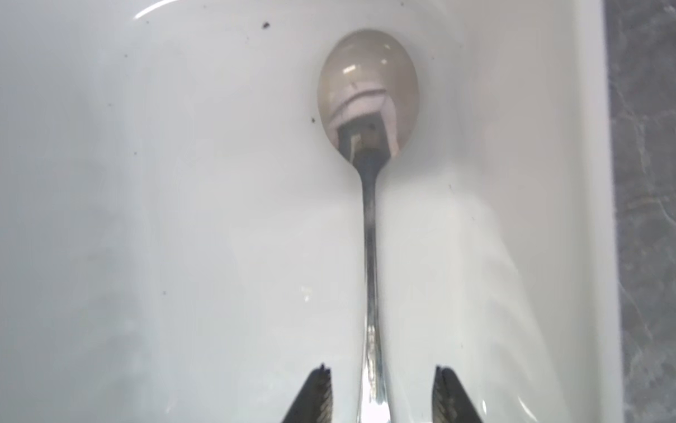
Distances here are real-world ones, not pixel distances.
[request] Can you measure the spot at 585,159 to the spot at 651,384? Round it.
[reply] The distance is about 5 inches.
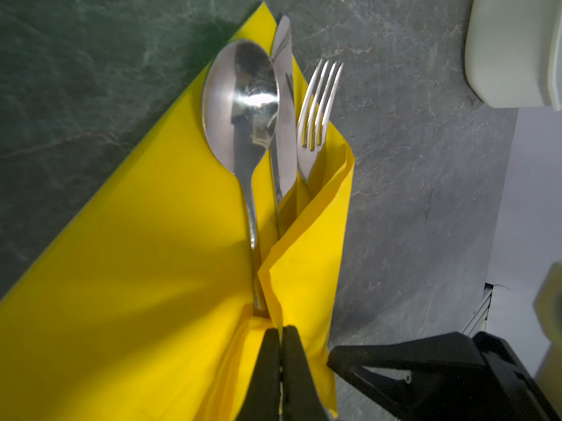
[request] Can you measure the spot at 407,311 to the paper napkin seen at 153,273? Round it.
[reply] The distance is about 10 inches.
